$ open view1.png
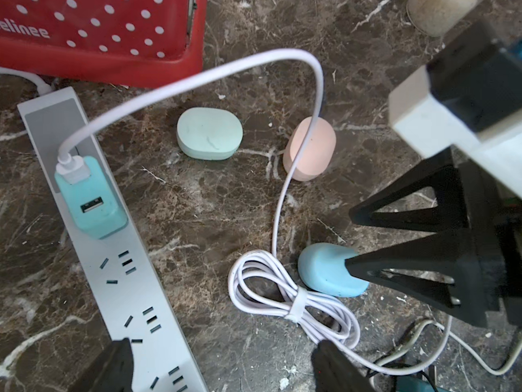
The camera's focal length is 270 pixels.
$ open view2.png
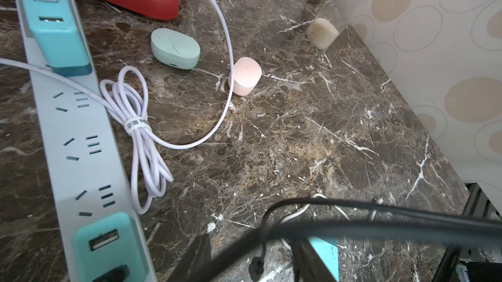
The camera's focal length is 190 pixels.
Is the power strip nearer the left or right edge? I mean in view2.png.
left
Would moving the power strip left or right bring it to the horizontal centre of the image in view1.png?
right
